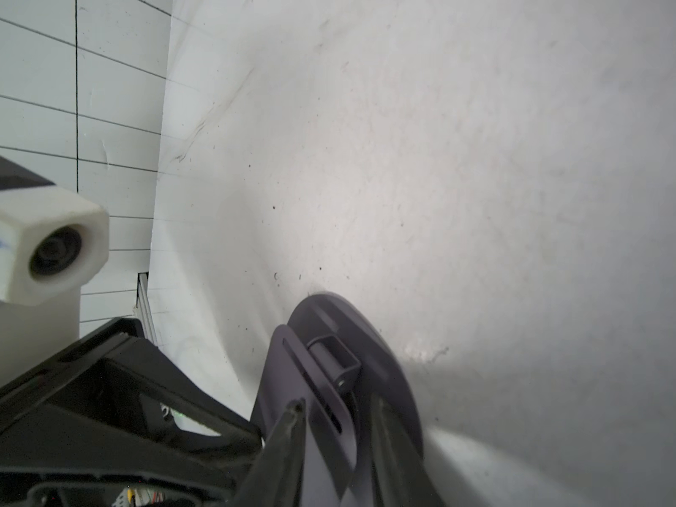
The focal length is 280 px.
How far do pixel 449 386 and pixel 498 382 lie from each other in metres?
0.014

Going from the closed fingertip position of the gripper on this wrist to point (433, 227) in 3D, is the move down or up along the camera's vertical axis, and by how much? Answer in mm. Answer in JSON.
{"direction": "up", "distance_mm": 58}

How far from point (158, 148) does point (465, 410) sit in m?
0.573

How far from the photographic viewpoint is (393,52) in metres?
0.094

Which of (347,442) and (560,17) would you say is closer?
(560,17)

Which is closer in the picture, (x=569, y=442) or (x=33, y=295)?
(x=569, y=442)

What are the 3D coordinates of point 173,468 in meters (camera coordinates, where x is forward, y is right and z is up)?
(0.102, -0.059, -0.072)

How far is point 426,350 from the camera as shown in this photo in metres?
0.086

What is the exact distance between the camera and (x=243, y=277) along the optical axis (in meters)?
0.188

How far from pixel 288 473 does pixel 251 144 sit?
0.163 meters

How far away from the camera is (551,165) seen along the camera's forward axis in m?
0.063

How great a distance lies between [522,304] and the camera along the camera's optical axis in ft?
0.220

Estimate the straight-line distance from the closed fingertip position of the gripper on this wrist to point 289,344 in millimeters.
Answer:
32

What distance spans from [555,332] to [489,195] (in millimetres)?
33

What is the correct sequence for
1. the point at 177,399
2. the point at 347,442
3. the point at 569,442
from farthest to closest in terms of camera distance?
the point at 177,399 > the point at 347,442 > the point at 569,442

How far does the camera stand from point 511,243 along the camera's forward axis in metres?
0.069

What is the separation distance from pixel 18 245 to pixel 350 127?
0.114m

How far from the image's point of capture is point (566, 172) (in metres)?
0.061

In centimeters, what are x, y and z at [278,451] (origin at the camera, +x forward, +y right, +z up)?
(7.0, -1.5, -4.5)

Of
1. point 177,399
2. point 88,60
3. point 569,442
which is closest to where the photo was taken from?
point 569,442

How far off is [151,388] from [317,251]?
0.095 m

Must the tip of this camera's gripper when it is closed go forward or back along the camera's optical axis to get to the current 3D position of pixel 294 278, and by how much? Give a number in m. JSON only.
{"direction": "forward", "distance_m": 0.044}

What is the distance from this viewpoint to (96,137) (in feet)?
1.425

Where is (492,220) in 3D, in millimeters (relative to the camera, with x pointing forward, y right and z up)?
(72, 39, 8)

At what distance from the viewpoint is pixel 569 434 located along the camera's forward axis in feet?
0.199

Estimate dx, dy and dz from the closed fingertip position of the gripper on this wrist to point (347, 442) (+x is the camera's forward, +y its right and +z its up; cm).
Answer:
(-1.1, 0.3, -0.2)

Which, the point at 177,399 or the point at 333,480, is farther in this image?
the point at 177,399
